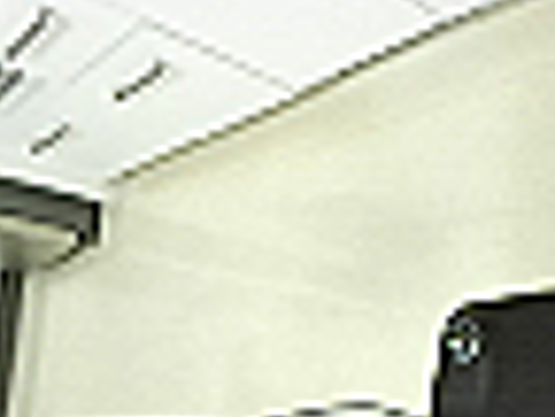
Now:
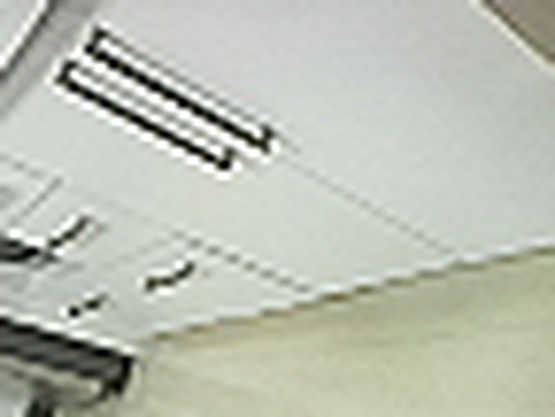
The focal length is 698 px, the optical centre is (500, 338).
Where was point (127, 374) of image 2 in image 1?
[97, 222]
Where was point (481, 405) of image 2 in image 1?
[475, 168]
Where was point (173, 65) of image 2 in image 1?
out of view
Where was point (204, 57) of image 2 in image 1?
out of view
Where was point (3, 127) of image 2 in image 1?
out of view
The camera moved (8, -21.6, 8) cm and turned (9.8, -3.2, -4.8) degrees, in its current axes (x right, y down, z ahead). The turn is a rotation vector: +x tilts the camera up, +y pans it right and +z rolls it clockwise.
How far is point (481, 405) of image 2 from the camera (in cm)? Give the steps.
Same point in image 1: (475, 168)
Lens distortion: small
Without the rotation = (475, 168) rotated by (-9.8, 3.2, 4.8) degrees = (523, 291)
Parallax in y = 291 − 405 = -114 px
Pixels from centre = 291 − 338 = -47 px
Depth = (focal length × move down − pixels from centre × move ahead) / parallax = (698 × (-21.6) − (-47) × 8) / (-114) = (-15076.8 − (-376)) / (-114) = -14700.8 / (-114) = 129.0 cm
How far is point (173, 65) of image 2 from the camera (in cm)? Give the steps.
Same point in image 1: out of view, so can't triangulate
Depth ≈ 84.1 cm
